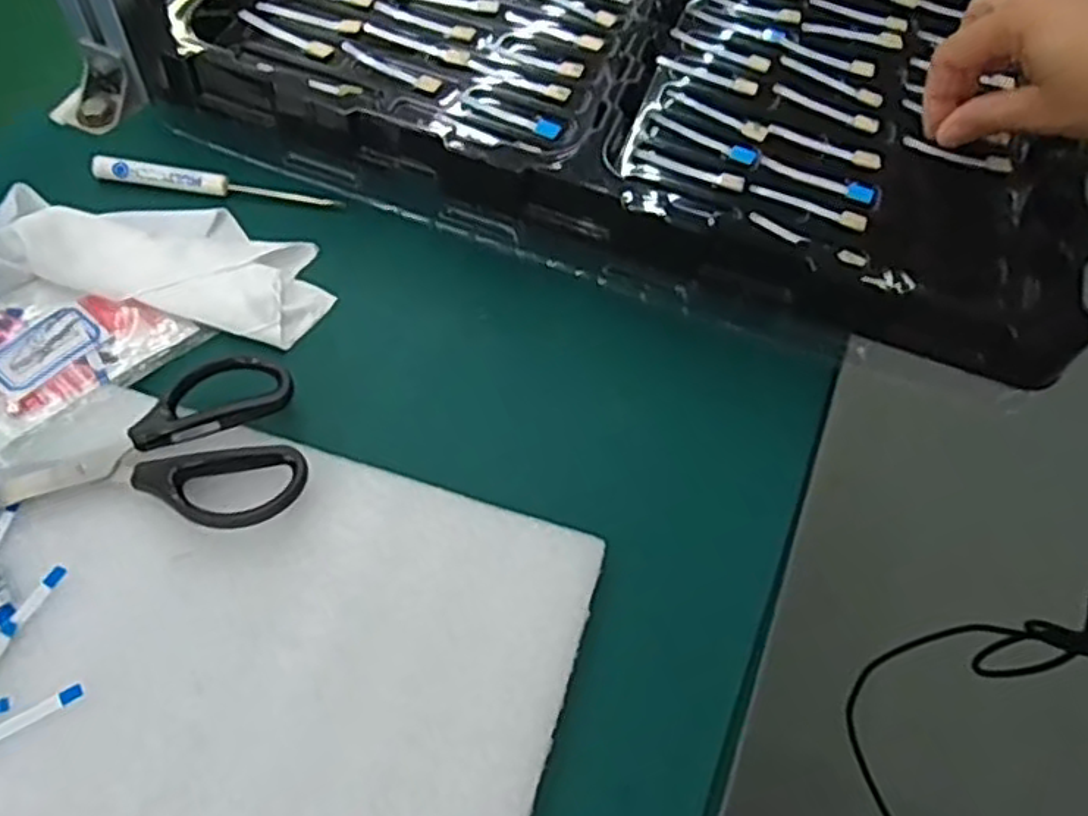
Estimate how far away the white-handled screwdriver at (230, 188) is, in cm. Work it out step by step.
Edge pixels: (89, 166), (341, 204)
Physical span across the line of sight ~ 13.2 cm
Span in the image = sqrt((341 - 89)**2 + (204 - 166)**2) = 255 px
Focal length ~ 840 px
Distance = focal length * physical span / span in the image = 840 * 13.2 / 255 = 43.5 cm
